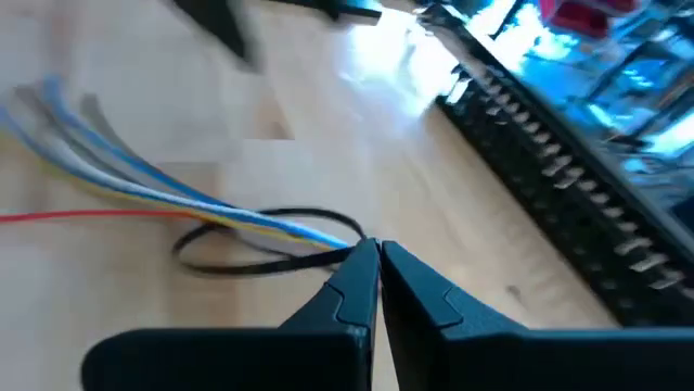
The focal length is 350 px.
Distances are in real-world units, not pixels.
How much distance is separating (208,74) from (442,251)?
21.0 cm

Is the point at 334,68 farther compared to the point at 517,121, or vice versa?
the point at 334,68

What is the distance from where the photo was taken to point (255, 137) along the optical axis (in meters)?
0.235

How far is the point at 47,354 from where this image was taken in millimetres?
125

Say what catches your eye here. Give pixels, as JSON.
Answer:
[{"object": "cables", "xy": [163, 194]}]

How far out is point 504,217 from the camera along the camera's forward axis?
0.899 ft

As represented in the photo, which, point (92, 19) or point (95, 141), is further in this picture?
point (92, 19)

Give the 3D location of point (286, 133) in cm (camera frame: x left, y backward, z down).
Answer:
(4.3, -24.8, -4.4)

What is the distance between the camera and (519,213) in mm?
284

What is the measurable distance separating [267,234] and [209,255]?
32 millimetres

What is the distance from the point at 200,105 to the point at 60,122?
0.250 ft

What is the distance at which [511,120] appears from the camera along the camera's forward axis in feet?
0.944

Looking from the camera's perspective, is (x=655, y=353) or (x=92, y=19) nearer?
(x=655, y=353)

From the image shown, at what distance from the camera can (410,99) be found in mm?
343

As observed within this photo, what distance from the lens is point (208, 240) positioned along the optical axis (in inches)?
6.92

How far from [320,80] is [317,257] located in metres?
0.179

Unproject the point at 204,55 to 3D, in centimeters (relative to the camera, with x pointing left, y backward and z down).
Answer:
(11.1, -27.3, -10.8)

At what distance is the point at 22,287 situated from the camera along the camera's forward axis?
0.136 metres
